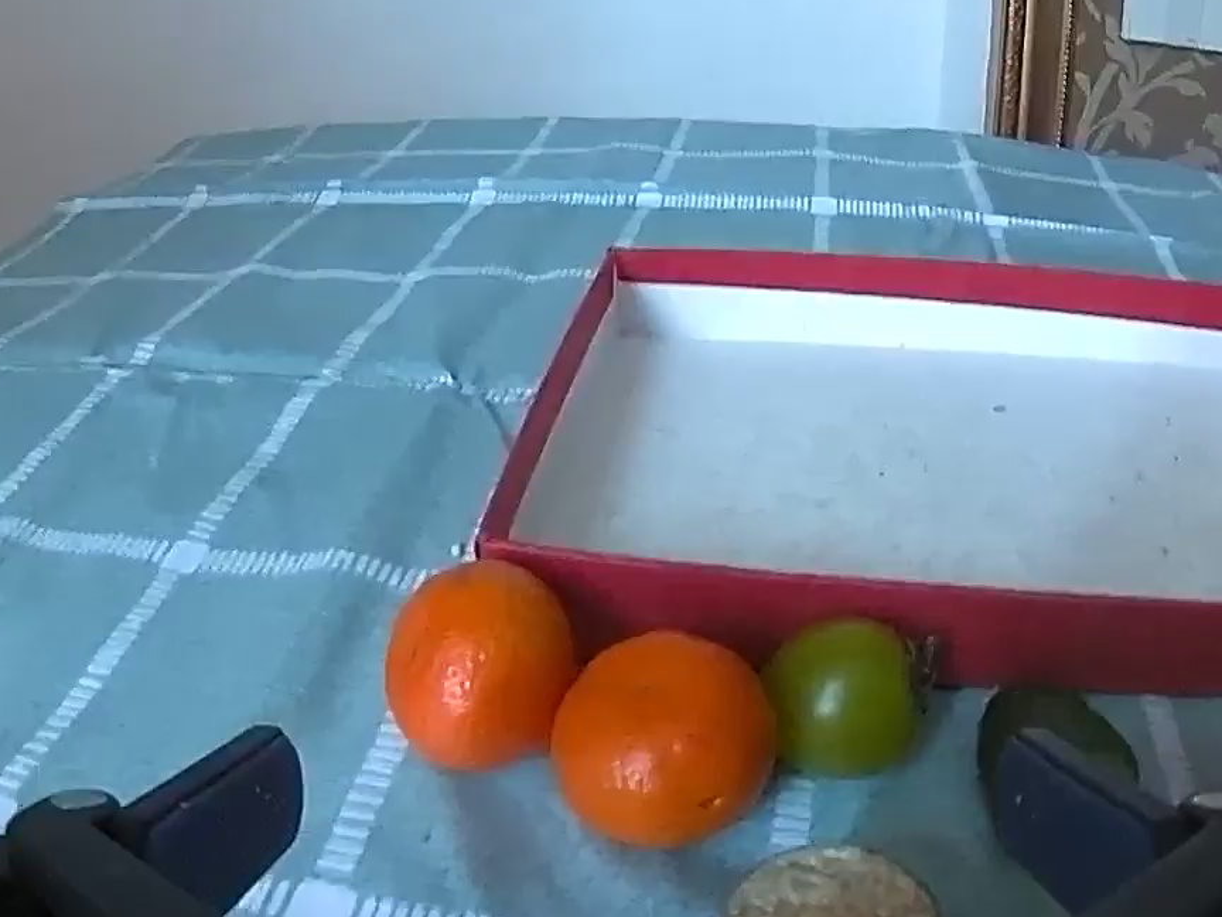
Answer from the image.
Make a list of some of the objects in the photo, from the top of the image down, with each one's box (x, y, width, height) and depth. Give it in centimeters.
1. orange fruit: [383, 560, 194, 210]; 20.3 cm
2. green lime: [761, 618, 161, 157]; 20.5 cm
3. orange fruit: [552, 631, 223, 217]; 18.9 cm
4. green lime: [976, 686, 164, 106]; 20.1 cm

